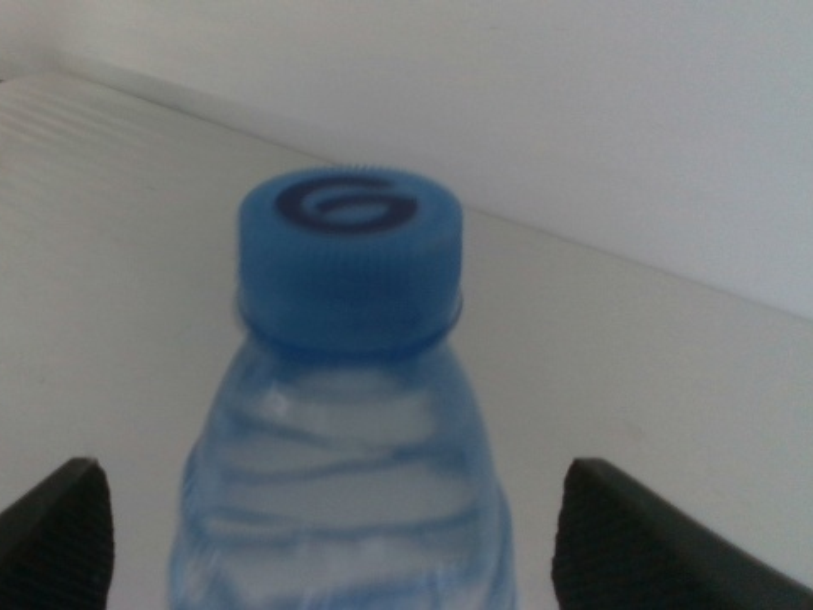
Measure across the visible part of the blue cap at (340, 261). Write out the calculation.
Actual span: about 12.2 cm
Edges: (239, 261), (459, 261)
Apparent span = 459 - 239 = 220 px
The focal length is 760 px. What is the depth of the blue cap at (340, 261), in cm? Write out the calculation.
Distance = focal length * actual span / apparent span = 760 * 12.2 / 220 = 42.1 cm
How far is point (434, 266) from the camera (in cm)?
41.8
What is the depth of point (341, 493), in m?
0.28
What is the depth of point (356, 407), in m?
0.33
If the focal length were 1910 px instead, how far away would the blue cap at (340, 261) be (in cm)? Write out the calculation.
Distance = focal length * actual span / apparent span = 1910 * 12.2 / 220 = 105.9 cm
